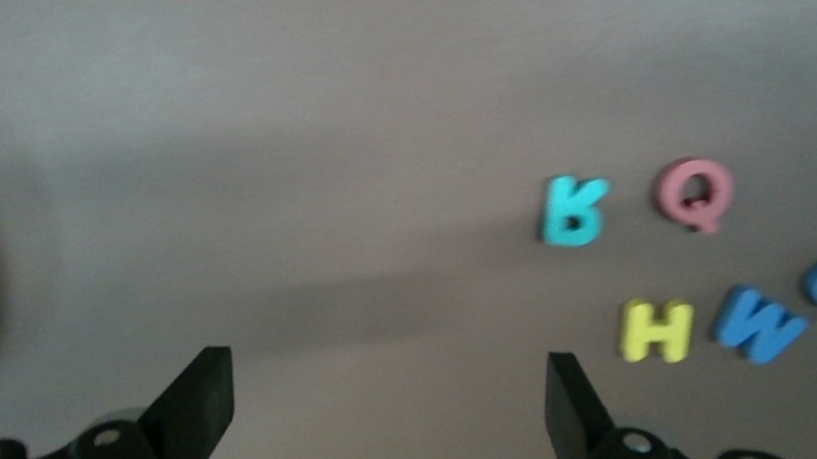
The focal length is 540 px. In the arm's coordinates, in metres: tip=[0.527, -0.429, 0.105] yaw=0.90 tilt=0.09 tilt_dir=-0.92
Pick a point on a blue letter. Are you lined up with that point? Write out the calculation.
Blue letter: at (754, 322)
Spot straight below the gripper: (408, 260)
Offset right in the image ≈ 0.173 m
Offset up in the image ≈ -0.033 m
Image right, in the arm's axes = (cos(yaw), sin(yaw)) = (cos(0.90), sin(0.90)) = (0.622, 0.783)
Image up, in the arm's axes = (-sin(yaw), cos(yaw)) = (-0.783, 0.622)
Move = offset right × image right + offset up × image up = 0.173 × (0.622, 0.783) + (-0.033) × (-0.783, 0.622) = (0.133, 0.115) m
New position = tip + move = (0.527, -0.429) + (0.133, 0.115) = (0.660, -0.314) m
Length of the move = √(0.133² + 0.115²) = 0.176 m
Lined up (within 0.02 m)? 0.176 ≥ 0.02, so no
